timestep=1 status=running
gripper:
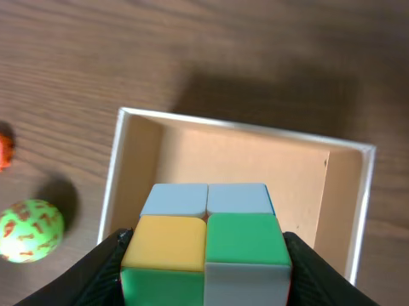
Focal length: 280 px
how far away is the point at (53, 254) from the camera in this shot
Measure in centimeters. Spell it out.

Thirty-three centimetres.

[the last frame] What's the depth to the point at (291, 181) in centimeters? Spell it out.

Twenty-nine centimetres.

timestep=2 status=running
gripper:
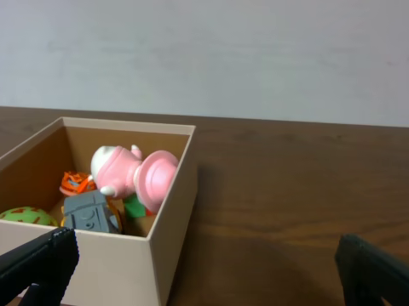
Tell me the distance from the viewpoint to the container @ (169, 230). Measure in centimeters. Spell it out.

Twenty-four centimetres.

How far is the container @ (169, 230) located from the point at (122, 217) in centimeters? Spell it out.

Eleven centimetres.

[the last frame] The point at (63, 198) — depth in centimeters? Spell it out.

Thirty-seven centimetres.

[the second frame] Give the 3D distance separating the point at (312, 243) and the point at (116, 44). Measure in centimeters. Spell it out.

Fifty centimetres.

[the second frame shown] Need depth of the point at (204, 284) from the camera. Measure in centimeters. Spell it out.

Twenty-seven centimetres.

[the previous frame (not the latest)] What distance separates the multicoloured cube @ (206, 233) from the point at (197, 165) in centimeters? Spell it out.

Twenty-two centimetres.

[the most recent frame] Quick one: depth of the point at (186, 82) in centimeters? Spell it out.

Fifty-seven centimetres.

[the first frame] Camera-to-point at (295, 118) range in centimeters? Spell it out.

Twenty-nine centimetres.

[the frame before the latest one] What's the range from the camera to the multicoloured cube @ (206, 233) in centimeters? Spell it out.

Nine centimetres.

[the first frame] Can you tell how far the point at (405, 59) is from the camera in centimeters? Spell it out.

Twenty-seven centimetres.

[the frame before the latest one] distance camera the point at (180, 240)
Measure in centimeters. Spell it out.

Nine centimetres.

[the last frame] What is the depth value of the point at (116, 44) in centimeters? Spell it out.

Fifty-five centimetres.

